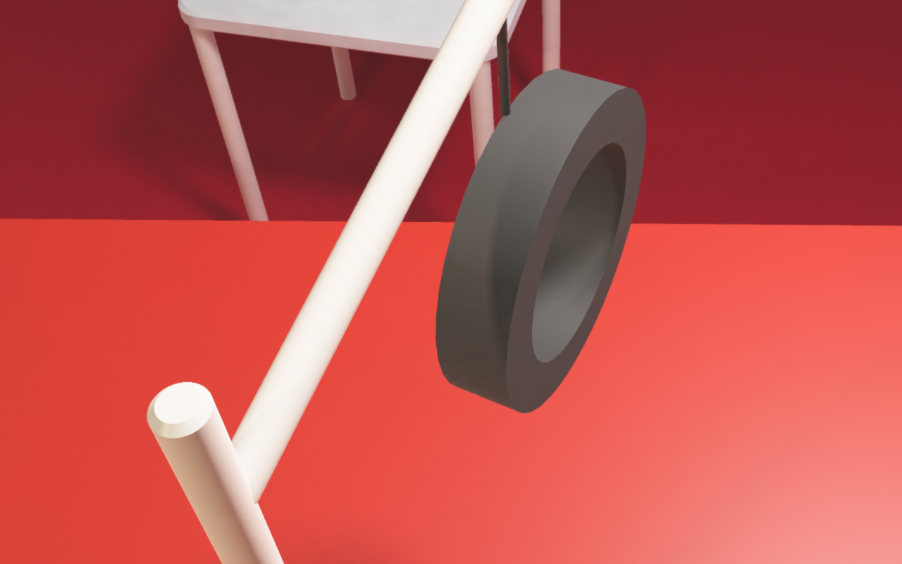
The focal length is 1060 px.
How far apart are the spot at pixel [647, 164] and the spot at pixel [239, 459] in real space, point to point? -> 159.5 cm
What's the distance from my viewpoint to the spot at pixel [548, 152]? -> 30.4 cm
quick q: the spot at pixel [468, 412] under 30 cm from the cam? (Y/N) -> N
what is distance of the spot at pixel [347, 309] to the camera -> 25.0 cm
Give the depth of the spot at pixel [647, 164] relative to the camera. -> 176.9 cm
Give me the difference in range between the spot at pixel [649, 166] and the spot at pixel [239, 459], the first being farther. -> 153.0 cm
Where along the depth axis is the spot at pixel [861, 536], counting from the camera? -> 52.5 cm
